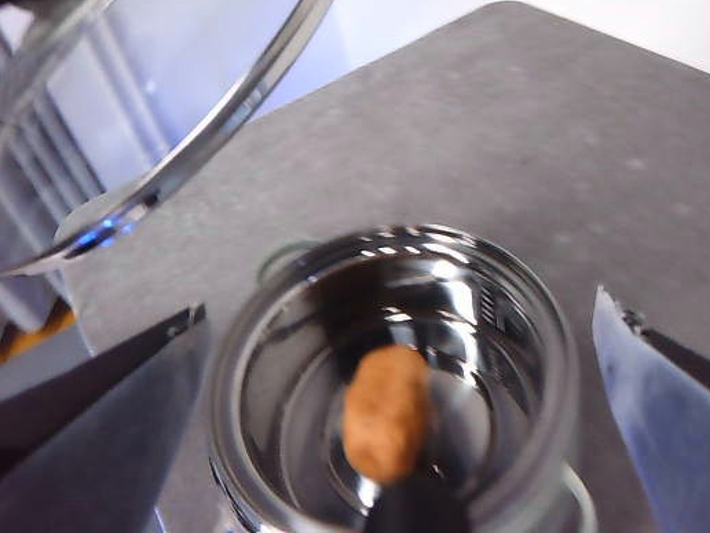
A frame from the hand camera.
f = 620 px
<question>To line the hand up with the potato at [384, 413], how far left or right, and how far up or down? Answer in a sentence.</question>
<answer>Depth aside, aligning with the potato at [384, 413] needs a move of 0.01 m left and 0.21 m down.</answer>
<question>Distance the end effector must still advance to draw even with the potato at [384, 413]? Answer in a sentence.</question>
<answer>The fingertips would draw even with the potato at [384, 413] after a forward move of 0.21 m.</answer>
